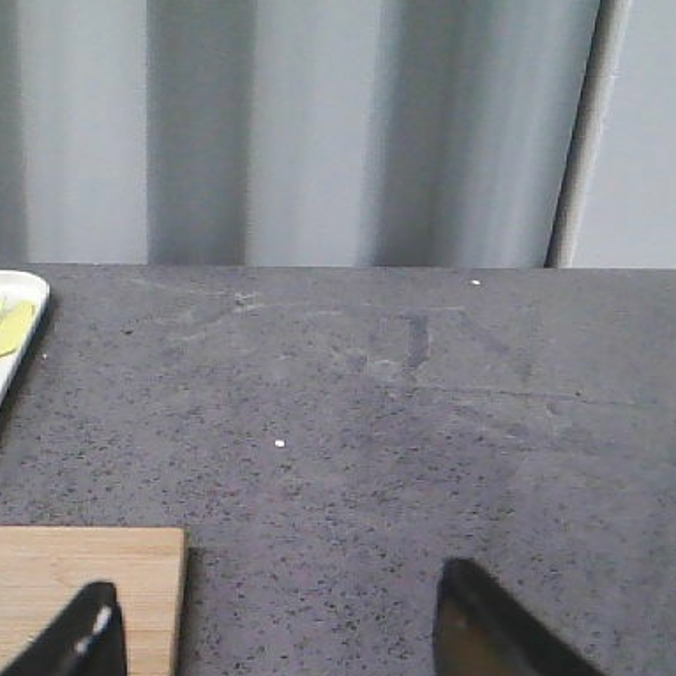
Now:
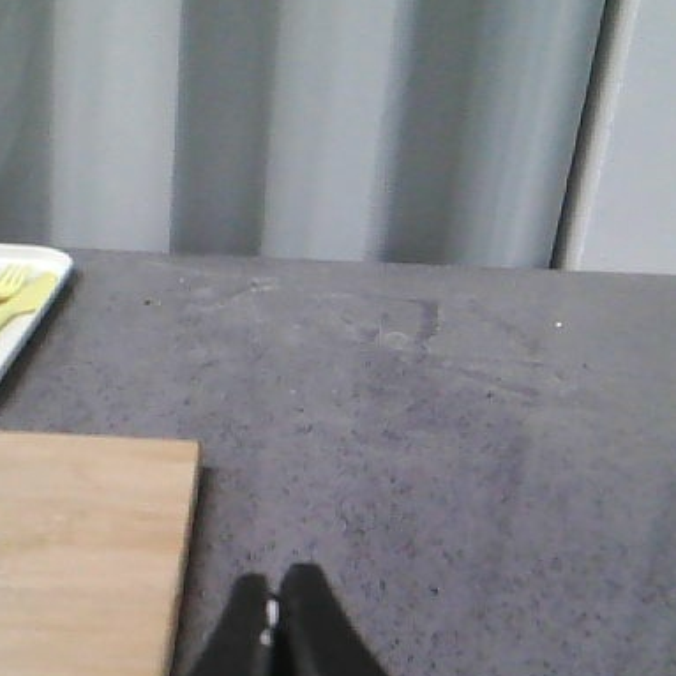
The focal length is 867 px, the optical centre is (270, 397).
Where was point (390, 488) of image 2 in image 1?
[381, 566]
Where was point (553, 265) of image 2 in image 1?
[548, 261]
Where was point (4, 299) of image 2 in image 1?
out of view
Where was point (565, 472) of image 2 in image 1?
[558, 536]
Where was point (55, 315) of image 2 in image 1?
[34, 354]
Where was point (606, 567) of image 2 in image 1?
[599, 659]
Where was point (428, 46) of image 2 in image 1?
[413, 43]
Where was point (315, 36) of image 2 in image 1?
[293, 35]
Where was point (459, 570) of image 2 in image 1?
hidden
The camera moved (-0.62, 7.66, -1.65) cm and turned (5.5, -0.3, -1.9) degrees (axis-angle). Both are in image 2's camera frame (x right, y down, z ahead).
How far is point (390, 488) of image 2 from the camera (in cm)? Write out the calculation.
In image 1: (381, 566)
Lens distortion: small
Without the rotation = (381, 566) rotated by (-5.5, 0.3, 1.9) degrees = (381, 658)
Shift in y = 658 - 488 = 170 px
Pixels from centre = 658 - 397 = 261 px
Depth = (focal length · move down - pixels from centre · move ahead) / shift = (867 · 7.66 - 261 · (-1.65)) / 170 = (6641.22 - (-430.65)) / 170 = 7071.87 / 170 = 41.6 cm
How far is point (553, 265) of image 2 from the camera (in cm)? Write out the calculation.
In image 1: (548, 261)
Lens distortion: small
Without the rotation = (548, 261) rotated by (-5.5, 0.3, 1.9) degrees = (553, 354)
Shift in y = 354 - 265 = 89 px
Pixels from centre = 354 - 397 = -43 px
Depth = (focal length · move down - pixels from centre · move ahead) / shift = (867 · 7.66 - (-43) · (-1.65)) / 89 = (6641.22 - 70.95) / 89 = 6570.27 / 89 = 73.8 cm
